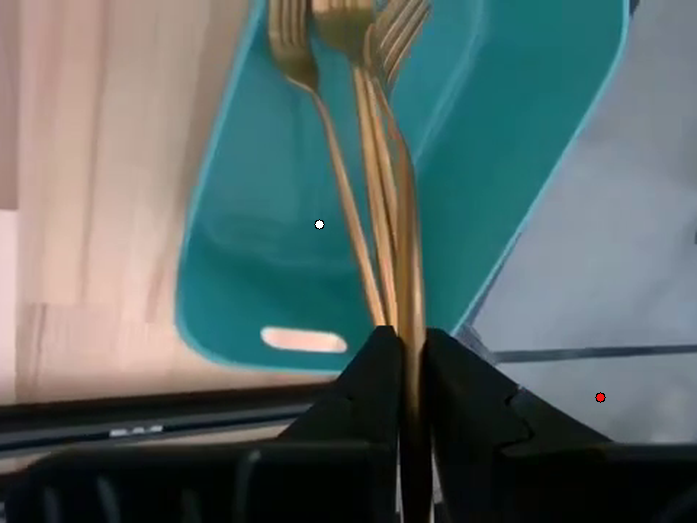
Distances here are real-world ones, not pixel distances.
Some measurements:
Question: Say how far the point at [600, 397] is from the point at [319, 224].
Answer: 288.9 cm.

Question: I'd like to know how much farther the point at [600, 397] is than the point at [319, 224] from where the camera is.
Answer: 235.4 cm.

